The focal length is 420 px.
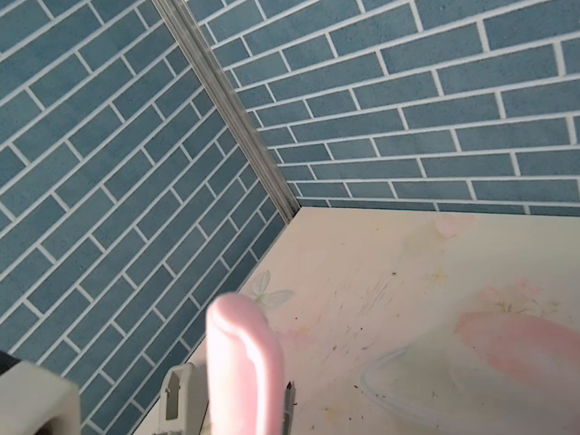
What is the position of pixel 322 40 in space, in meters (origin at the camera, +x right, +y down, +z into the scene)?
(0.042, -0.231, 0.605)

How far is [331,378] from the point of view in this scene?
546 millimetres

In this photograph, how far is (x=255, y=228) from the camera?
87.2 centimetres

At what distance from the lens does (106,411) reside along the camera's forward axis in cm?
65.5

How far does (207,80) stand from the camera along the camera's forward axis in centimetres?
75.9

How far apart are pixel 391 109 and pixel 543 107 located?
17.9cm

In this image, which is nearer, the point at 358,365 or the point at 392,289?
the point at 358,365

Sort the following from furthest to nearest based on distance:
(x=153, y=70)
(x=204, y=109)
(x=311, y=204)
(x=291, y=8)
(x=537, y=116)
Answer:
(x=311, y=204) > (x=204, y=109) > (x=153, y=70) > (x=291, y=8) > (x=537, y=116)

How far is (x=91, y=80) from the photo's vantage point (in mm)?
618

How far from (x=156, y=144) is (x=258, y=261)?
315 millimetres

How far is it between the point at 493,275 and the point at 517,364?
0.12 m

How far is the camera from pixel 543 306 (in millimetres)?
495

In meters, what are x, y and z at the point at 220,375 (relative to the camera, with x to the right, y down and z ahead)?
(-0.014, 0.029, 0.079)

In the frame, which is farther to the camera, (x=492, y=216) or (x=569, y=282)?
(x=492, y=216)

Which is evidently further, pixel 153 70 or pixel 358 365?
pixel 153 70

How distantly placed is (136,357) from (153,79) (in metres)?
0.44

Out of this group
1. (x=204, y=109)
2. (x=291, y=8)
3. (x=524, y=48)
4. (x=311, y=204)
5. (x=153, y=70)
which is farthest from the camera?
(x=311, y=204)

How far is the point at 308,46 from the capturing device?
624 millimetres

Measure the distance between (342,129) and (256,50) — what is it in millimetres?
184

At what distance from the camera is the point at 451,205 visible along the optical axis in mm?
680

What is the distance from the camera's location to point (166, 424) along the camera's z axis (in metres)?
0.57

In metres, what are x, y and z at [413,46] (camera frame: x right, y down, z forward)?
(0.147, -0.193, 0.539)

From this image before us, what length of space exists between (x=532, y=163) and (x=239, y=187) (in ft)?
1.59
